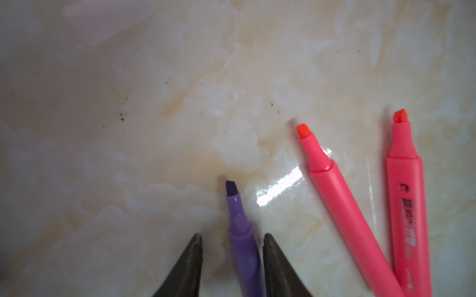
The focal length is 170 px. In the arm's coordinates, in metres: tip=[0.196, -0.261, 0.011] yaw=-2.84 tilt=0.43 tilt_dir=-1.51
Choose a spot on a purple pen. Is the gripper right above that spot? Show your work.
Purple pen: at (243, 244)
Going straight down, the gripper lands at: (232, 241)
Offset right in the picture: about 0.005 m
Offset up in the picture: about 0.003 m
Picture right, in the arm's axes = (cos(yaw), sin(yaw)) = (cos(-2.84), sin(-2.84)) = (-0.955, -0.297)
Picture up, in the arm's axes = (-sin(yaw), cos(yaw)) = (0.297, -0.955)
Move = offset right * picture right + offset up * picture up = 0.005 * (-0.955, -0.297) + 0.003 * (0.297, -0.955) = (-0.004, -0.004) m
Target = tip + move = (0.196, -0.261) + (-0.004, -0.004) = (0.192, -0.265) m
Length of the move = sqrt((-0.004)^2 + (-0.004)^2) = 0.006 m
Lined up (within 0.02 m)? 0.006 < 0.02, so yes
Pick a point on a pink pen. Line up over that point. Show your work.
Pink pen: at (404, 160)
Going straight down, the gripper lands at: (232, 241)
Offset right in the picture: about 0.099 m
Offset up in the picture: about 0.042 m
Picture right, in the arm's axes = (cos(yaw), sin(yaw)) = (cos(-2.84), sin(-2.84)) = (-0.955, -0.297)
Picture up, in the arm's axes = (-sin(yaw), cos(yaw)) = (0.297, -0.955)
Move = offset right * picture right + offset up * picture up = 0.099 * (-0.955, -0.297) + 0.042 * (0.297, -0.955) = (-0.082, -0.070) m
Target = tip + move = (0.196, -0.261) + (-0.082, -0.070) = (0.114, -0.331) m
Length of the move = sqrt((-0.082)^2 + (-0.070)^2) = 0.108 m
Lined up to begin with (within 0.02 m)? 0.108 >= 0.02, so no
